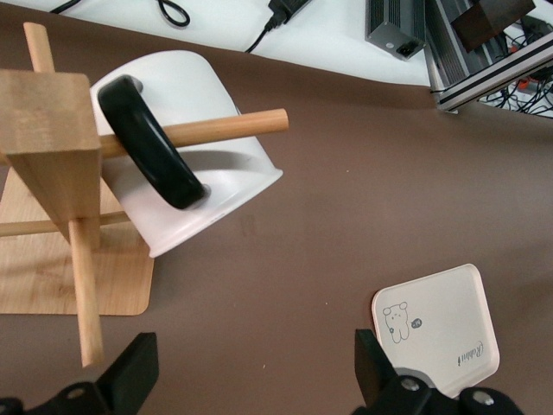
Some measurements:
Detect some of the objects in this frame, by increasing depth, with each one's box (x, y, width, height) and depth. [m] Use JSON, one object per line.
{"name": "white dustpan", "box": [91, 51, 192, 207], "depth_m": 0.166}
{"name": "wooden mug rack", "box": [0, 23, 288, 344], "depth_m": 0.375}
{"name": "aluminum frame", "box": [435, 33, 118, 79], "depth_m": 0.601}
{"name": "gray power supply", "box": [365, 0, 60, 60], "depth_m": 0.671}
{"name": "dark brown block", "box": [452, 0, 83, 52], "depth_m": 0.724}

